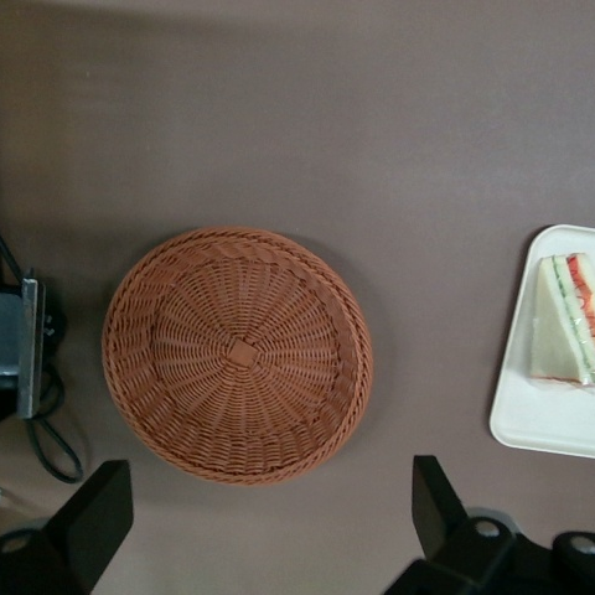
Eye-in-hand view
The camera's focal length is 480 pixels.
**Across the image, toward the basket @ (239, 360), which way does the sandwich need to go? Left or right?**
Left.

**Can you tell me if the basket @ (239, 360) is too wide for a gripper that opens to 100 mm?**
Yes.

